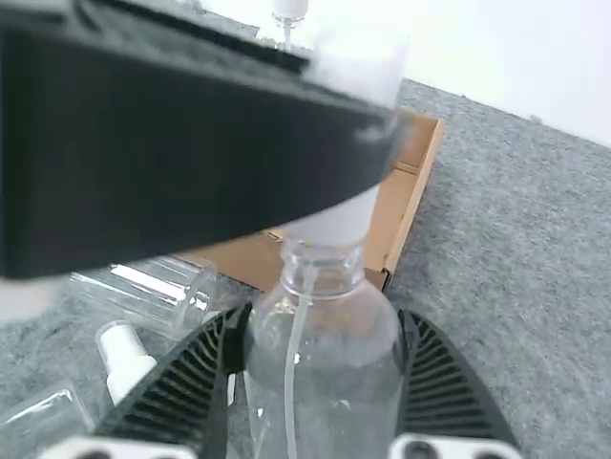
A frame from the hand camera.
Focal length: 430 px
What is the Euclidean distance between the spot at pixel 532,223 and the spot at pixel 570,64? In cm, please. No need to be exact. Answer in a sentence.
From the spot at pixel 532,223 to the spot at pixel 570,64 it is 16 centimeters.
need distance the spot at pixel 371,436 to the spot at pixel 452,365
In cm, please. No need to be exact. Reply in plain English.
Straight-line distance, the spot at pixel 371,436 to the spot at pixel 452,365: 3 centimeters.
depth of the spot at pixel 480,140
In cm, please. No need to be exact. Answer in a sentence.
From the viewpoint of this photo, the spot at pixel 480,140 is 38 centimeters away.
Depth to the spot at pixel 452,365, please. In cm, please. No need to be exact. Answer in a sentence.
The z-distance from the camera to the spot at pixel 452,365 is 10 centimeters.
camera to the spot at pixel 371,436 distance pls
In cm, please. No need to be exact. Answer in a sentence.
Seen from the camera, the spot at pixel 371,436 lies at a depth of 11 centimeters.
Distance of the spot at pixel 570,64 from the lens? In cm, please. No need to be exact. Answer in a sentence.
The distance from the camera to the spot at pixel 570,64 is 37 centimeters.
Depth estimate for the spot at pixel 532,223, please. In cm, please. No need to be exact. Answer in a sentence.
The distance from the camera to the spot at pixel 532,223 comes out to 31 centimeters.
